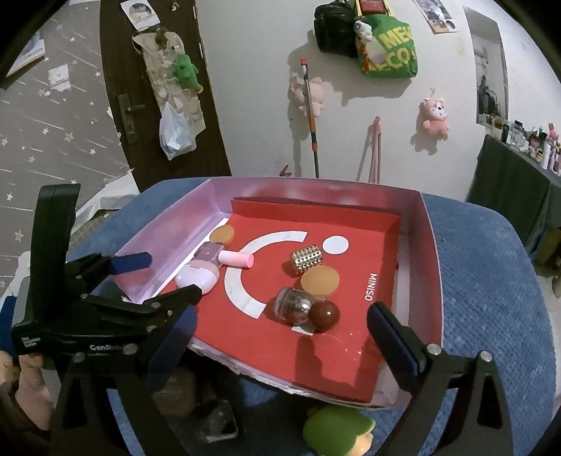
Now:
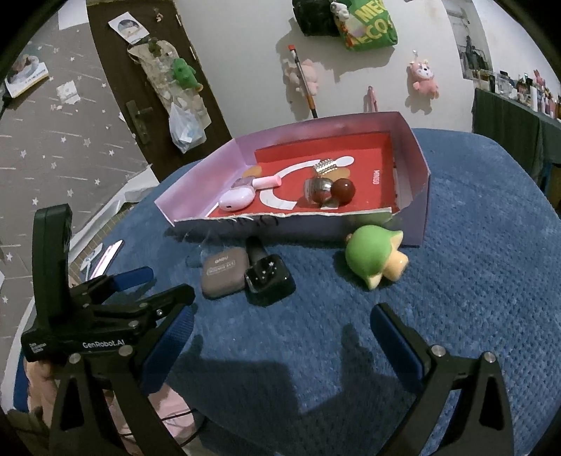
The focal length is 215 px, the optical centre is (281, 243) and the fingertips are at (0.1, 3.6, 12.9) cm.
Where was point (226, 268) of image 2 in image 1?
[172, 395]
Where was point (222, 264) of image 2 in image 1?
[168, 386]
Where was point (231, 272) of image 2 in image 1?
[177, 401]
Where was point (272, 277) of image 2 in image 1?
[220, 430]
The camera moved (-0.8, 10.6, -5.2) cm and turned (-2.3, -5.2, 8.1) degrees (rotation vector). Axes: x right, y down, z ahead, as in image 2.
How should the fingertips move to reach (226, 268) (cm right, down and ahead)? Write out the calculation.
Match in image 1: (172, 395)
Lens distortion: too large to triangulate
Depth by eye ≈ 19.3 cm
Right of the camera = (x - centre x) * depth / focal length = (226 - 281) * 19.3 / 215 = -4.9 cm
Down from the camera = (y - centre y) * depth / focal length = (268 - 243) * 19.3 / 215 = 2.2 cm
Offset = (right, down, depth) - fingertips = (-4.9, 2.2, 19.3) - (0.1, 3.6, 12.9) = (-5.0, -1.4, 6.4) cm
Between the fingers? no
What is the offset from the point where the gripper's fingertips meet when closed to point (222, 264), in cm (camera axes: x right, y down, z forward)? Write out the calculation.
Match in image 1: (168, 386)
Lens distortion: too large to triangulate
Depth by eye ≈ 19.9 cm
Right of the camera ≈ -5.6 cm
Down from the camera ≈ 2.0 cm
Offset = (right, down, depth) - fingertips = (-5.6, 2.0, 19.9) - (0.1, 3.6, 12.9) = (-5.7, -1.6, 7.0) cm
Between the fingers? no
